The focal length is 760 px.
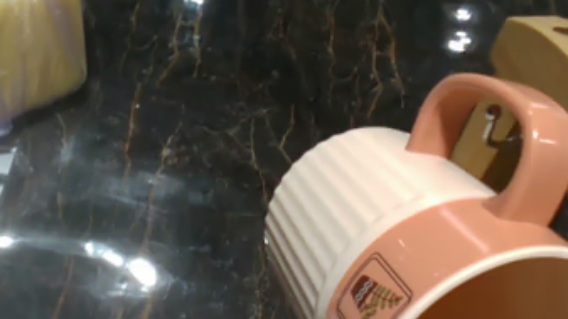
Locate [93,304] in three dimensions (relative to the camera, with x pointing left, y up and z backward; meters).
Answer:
(0.099, -0.076, -0.389)

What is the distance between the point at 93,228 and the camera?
41.9 centimetres

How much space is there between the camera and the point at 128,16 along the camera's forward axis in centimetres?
53.8

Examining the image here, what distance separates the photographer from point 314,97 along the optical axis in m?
0.522

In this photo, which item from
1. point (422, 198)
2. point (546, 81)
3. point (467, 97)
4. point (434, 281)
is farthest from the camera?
point (546, 81)

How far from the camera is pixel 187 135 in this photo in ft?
1.565

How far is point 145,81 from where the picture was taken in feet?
1.642

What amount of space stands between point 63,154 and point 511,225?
316mm

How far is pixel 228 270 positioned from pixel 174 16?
214 millimetres

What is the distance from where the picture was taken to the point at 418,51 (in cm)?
57.3

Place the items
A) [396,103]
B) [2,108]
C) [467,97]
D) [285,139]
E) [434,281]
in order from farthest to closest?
[396,103]
[285,139]
[2,108]
[467,97]
[434,281]

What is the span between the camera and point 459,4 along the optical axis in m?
0.619

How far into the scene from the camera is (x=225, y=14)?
1.835ft

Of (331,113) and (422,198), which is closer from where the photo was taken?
(422,198)

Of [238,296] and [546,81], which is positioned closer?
[546,81]

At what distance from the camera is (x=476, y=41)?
59.3 cm

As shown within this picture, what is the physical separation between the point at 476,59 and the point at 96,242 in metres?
0.317

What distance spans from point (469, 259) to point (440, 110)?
0.059 metres

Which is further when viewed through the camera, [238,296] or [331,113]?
[331,113]

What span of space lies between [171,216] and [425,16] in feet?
0.913

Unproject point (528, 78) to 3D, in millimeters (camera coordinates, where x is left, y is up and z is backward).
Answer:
(-80, 26, -260)

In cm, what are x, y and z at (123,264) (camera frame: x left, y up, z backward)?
(8.7, -5.7, -40.8)

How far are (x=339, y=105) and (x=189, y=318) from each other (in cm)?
19.5
